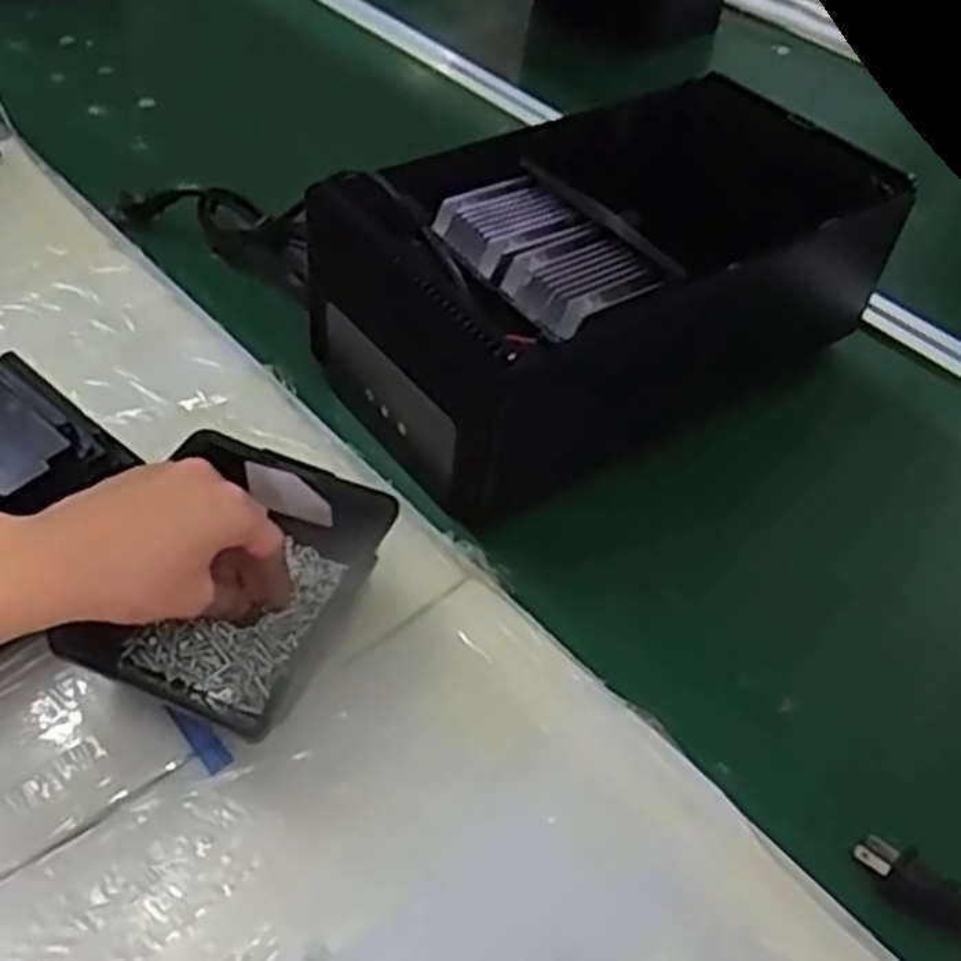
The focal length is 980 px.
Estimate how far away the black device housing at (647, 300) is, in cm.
64.8
